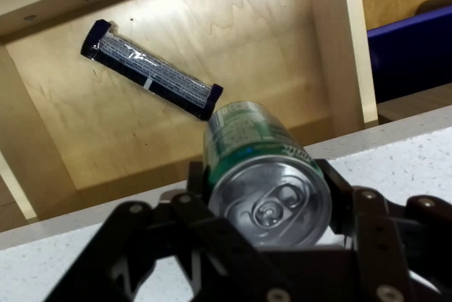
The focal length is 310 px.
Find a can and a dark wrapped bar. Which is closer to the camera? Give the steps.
Can: pixel (270, 207), depth ~ 14.0 cm
Dark wrapped bar: pixel (154, 72), depth ~ 34.1 cm
Compare the depths: 14.0 < 34.1
Closer to the camera: can
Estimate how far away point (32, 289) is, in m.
0.273
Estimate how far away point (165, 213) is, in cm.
12.3
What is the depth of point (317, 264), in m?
0.091
